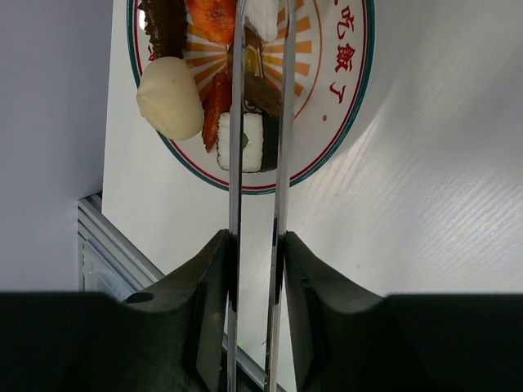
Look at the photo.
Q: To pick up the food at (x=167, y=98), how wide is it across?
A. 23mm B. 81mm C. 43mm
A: C
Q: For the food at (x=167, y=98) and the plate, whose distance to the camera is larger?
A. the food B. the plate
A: A
